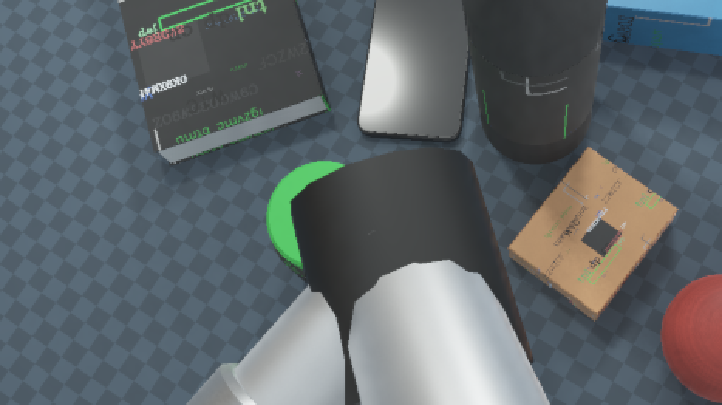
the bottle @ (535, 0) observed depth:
0.451 metres
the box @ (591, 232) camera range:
0.605 metres
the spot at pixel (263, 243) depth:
0.668 metres
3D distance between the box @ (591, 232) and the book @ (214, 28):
0.299 metres
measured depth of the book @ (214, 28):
0.687 metres
